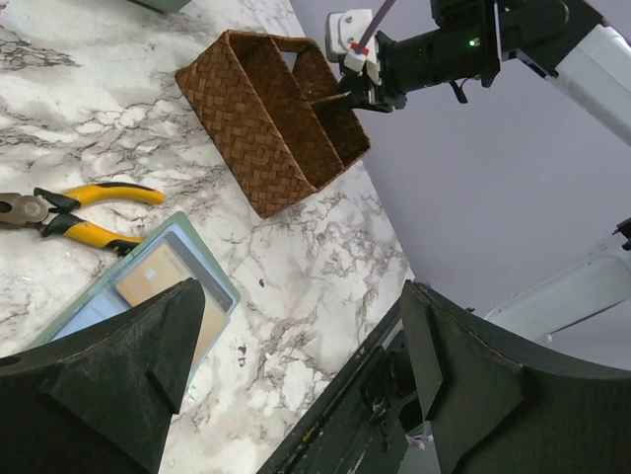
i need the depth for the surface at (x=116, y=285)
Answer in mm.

268mm.

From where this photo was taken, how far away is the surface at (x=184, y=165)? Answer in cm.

38.5cm.

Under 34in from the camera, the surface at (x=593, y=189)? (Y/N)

Y.

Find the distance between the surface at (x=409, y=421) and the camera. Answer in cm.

55.4cm.

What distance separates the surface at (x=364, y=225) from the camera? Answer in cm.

69.2cm.

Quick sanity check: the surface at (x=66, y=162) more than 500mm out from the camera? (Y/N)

N.

